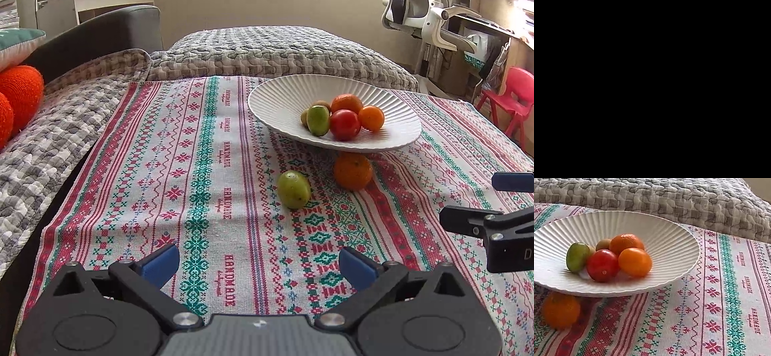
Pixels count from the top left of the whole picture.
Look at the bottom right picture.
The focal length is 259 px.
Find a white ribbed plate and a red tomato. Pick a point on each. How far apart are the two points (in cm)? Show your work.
White ribbed plate: at (667, 239), depth: about 33.0 cm
Red tomato: at (602, 265), depth: about 27.1 cm
Gap in the image plane: about 8.9 cm
Depth gap = 33.0 - 27.1 = 5.9 cm
Total distance = sqrt(gap in the image plane^2 + depth gap^2) = sqrt(8.9^2 + 5.9^2) = 10.7 cm
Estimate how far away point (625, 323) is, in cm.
23.9
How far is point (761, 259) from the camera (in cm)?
36.9
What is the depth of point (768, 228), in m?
0.426
